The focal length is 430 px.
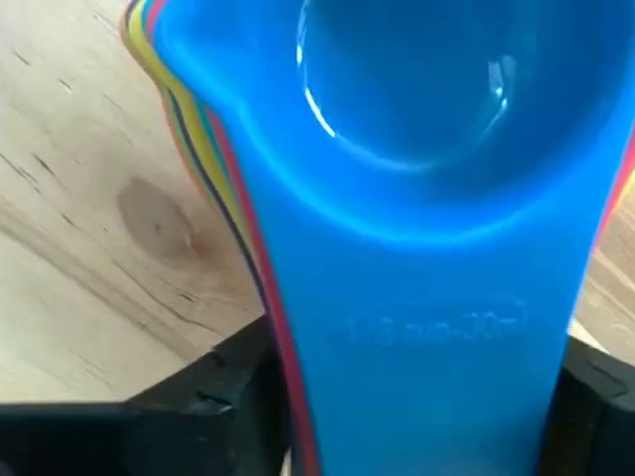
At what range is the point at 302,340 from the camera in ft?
0.207

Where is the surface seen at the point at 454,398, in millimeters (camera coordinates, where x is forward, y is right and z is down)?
(65, 21, 25)

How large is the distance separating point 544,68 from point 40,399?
0.164 metres

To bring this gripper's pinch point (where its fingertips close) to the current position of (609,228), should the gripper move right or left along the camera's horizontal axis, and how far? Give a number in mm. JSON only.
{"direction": "right", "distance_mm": 72}

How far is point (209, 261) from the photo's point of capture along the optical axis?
0.131 meters

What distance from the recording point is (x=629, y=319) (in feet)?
0.437

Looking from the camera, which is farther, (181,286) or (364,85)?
(181,286)

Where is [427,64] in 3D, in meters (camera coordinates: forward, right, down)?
(0.068, 0.018, -0.028)

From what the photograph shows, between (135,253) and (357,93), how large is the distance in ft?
0.296

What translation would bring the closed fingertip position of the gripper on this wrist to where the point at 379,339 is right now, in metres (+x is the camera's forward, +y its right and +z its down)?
(-0.046, -0.011, -0.004)

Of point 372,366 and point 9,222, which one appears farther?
point 9,222

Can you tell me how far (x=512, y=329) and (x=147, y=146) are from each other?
10.7 centimetres

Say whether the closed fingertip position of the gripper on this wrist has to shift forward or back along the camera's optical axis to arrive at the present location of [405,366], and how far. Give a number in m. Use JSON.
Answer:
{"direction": "back", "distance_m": 0.045}

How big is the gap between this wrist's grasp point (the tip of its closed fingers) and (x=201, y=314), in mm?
61

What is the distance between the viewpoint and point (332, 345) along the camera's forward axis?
0.063 m

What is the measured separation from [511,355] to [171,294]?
0.337ft

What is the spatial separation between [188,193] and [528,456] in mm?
105

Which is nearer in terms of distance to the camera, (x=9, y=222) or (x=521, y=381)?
(x=521, y=381)

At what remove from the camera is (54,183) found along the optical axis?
0.418 ft

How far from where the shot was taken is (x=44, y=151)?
0.412 feet

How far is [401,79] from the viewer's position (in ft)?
0.227

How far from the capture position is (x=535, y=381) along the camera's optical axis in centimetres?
6.3

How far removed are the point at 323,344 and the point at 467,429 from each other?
1.09 inches

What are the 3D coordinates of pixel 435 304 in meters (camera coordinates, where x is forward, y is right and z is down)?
(0.059, 0.017, 0.009)

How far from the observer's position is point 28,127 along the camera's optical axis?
0.124 meters
